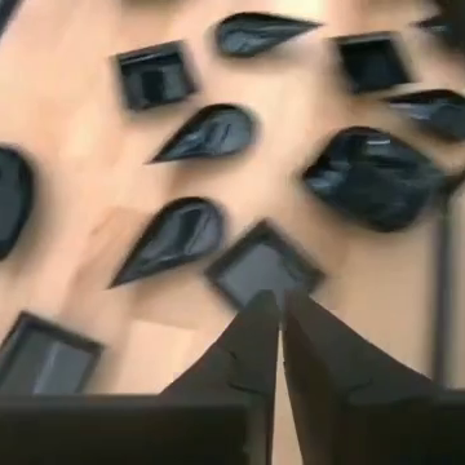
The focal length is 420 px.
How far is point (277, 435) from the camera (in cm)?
25.7
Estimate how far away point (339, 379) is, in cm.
6.5
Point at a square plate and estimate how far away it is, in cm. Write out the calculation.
Location: (261, 265)
Endpoints: (234, 306), (293, 246)
Size in pixels = sqrt((293 - 234)^2 + (306 - 246)^2) = 84 px
True size: about 6.0 cm
Depth = focal length * true size / size in pixels = 420 * 6.0 / 84 = 30.0 cm
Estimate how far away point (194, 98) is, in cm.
35.6
